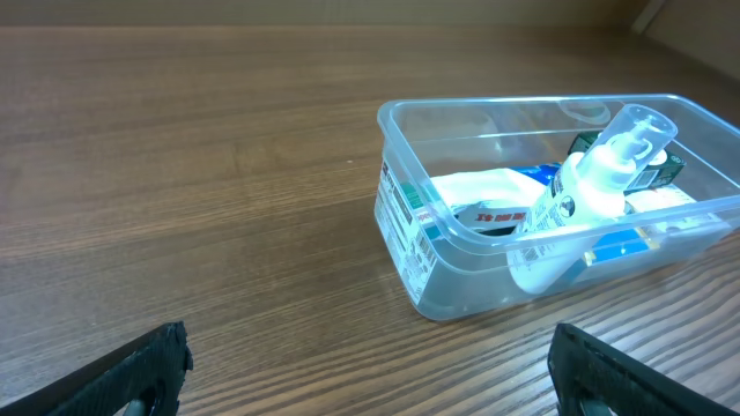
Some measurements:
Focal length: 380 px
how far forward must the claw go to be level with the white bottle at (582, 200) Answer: 132 millimeters
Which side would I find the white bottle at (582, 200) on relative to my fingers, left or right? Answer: Right
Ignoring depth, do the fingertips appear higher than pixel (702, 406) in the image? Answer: Yes
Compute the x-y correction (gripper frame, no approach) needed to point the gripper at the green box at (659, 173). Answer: Right by 246 millimeters, down by 40 millimeters
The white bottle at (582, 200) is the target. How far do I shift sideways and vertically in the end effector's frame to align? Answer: Right by 126 millimeters, down by 21 millimeters
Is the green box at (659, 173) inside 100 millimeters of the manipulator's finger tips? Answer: No
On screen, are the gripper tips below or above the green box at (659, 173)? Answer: Below
